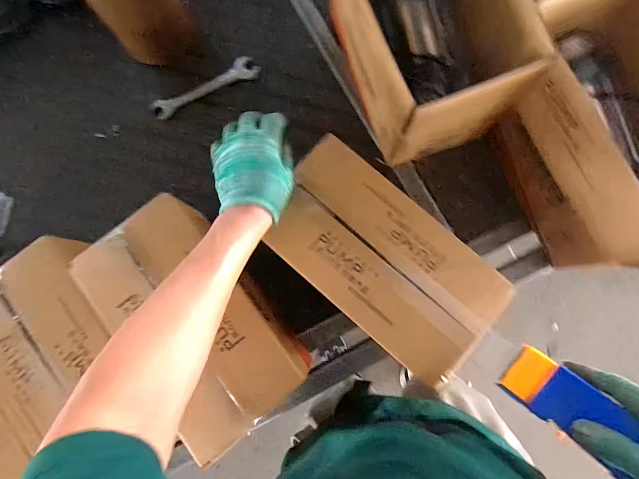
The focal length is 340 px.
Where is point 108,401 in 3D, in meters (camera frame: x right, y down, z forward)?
(-0.171, 0.131, 0.275)

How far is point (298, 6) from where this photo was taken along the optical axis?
67.2 cm

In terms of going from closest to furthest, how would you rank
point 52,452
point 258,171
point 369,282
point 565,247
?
point 52,452 → point 258,171 → point 369,282 → point 565,247

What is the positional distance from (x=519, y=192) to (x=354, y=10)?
39.6 centimetres

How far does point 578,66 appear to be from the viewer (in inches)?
19.46

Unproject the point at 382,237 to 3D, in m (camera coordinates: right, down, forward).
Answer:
(0.085, -0.002, 0.460)

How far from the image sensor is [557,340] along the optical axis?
4.232 ft

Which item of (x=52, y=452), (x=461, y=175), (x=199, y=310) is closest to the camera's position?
(x=52, y=452)

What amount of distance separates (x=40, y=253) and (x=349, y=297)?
0.464 meters

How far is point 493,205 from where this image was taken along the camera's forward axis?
59.8cm

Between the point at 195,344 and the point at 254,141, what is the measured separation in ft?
0.797

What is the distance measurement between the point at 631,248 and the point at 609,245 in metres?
0.029

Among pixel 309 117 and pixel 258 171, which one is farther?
pixel 309 117

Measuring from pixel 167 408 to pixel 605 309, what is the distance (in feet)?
5.234

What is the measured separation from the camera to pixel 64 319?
19.10 inches

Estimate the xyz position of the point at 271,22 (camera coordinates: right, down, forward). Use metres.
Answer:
(-0.096, -0.432, 0.675)

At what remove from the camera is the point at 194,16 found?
2.132ft

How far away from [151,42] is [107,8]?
7.5 cm

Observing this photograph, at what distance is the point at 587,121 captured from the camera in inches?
15.88

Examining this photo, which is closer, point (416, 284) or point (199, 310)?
point (199, 310)

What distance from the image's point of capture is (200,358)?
342 mm

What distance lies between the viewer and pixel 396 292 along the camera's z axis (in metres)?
0.445

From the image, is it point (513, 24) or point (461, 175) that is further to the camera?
point (461, 175)
